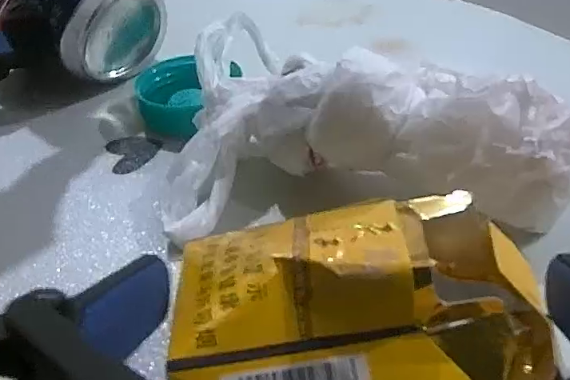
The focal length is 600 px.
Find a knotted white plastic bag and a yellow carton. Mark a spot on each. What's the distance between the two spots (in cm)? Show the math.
Knotted white plastic bag: pixel (502, 140), depth ~ 18.3 cm
Yellow carton: pixel (387, 306), depth ~ 11.6 cm
Offset across the image ~ 4.9 cm
Depth offset = 18.3 - 11.6 = 6.7 cm
Straight-line distance = sqrt(offset across the image**2 + depth offset**2) = sqrt(4.9**2 + 6.7**2) = 8.3 cm
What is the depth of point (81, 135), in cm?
24.8
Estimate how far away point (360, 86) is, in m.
0.193
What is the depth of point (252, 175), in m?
0.217
